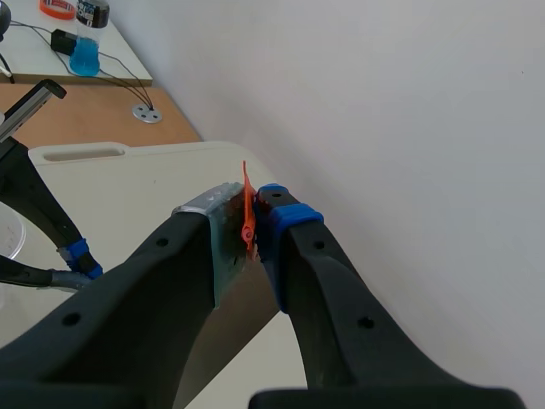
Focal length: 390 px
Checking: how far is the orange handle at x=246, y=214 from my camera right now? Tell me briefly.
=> Somewhere near 12.5 cm.
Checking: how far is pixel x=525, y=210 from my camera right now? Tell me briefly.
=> Somewhere near 51.9 cm.
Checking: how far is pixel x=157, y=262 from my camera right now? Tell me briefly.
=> Somewhere near 8.2 cm.
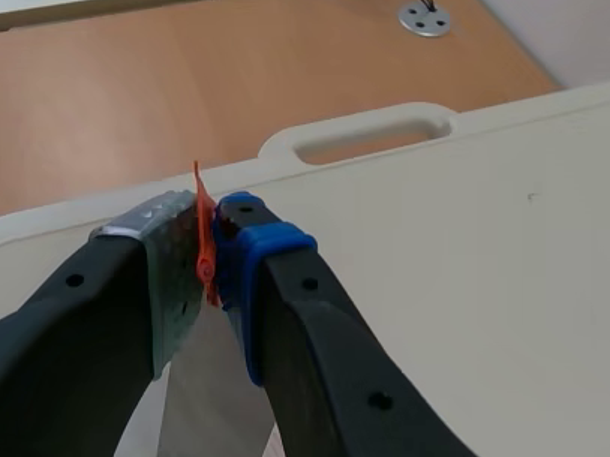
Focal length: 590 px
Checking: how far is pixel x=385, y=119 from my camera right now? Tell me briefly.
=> Somewhere near 38.3 cm.
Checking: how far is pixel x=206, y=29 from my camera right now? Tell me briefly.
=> Somewhere near 73.7 cm.
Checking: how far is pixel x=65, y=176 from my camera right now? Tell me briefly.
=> Somewhere near 58.8 cm.
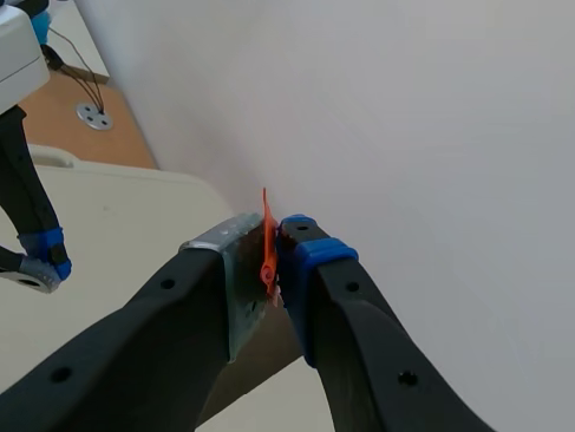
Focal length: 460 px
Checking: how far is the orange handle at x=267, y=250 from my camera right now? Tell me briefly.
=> Somewhere near 12.6 cm.
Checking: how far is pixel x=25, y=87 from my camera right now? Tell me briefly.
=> Somewhere near 17.2 cm.
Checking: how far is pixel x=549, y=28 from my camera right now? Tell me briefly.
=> Somewhere near 54.3 cm.
